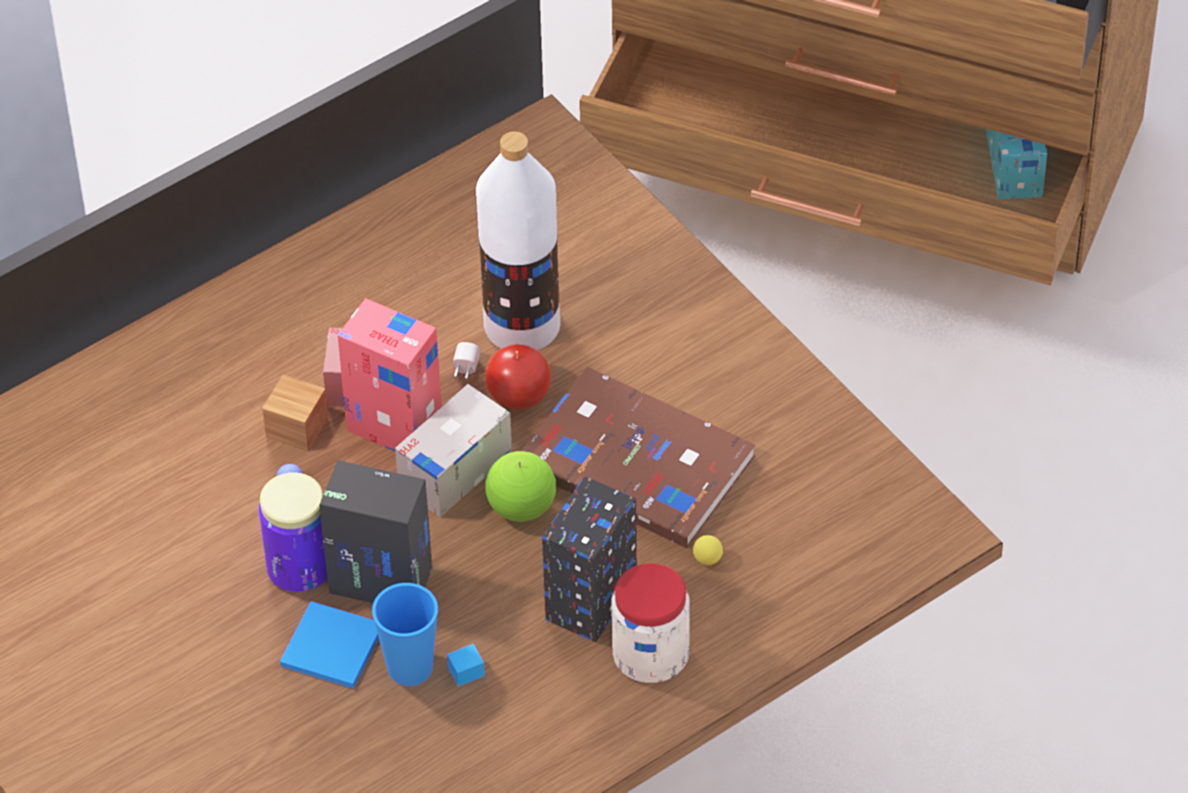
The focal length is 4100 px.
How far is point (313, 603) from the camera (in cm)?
448.4
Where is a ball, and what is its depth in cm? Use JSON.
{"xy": [707, 550], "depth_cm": 449.7}
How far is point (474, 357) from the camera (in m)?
4.682
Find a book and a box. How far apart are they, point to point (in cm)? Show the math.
Book: pixel (641, 453), depth ≈ 459.4 cm
Box: pixel (374, 531), depth ≈ 438.7 cm
Gap across the image ≈ 29.9 cm
Depth gap = 459.4 - 438.7 = 20.7 cm
Total distance = √(gap across the image² + depth gap²) = √(29.9² + 20.7²) = 36.4 cm
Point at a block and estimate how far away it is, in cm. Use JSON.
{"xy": [466, 665], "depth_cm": 441.0}
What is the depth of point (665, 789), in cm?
529.7
